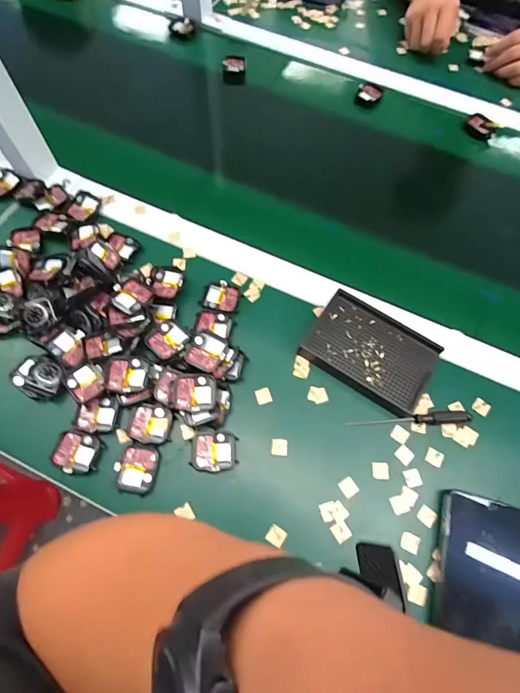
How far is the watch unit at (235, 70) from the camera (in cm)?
62.2
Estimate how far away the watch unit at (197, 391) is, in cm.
36.9
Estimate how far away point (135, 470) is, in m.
0.352
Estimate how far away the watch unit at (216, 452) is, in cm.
36.7
